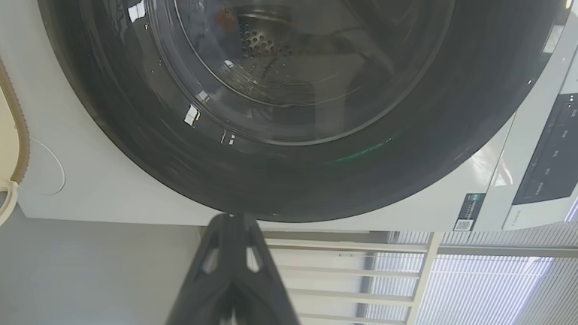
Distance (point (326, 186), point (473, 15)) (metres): 0.216
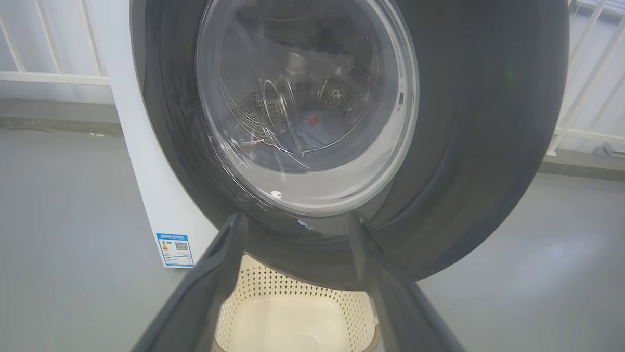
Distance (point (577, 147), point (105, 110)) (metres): 2.384
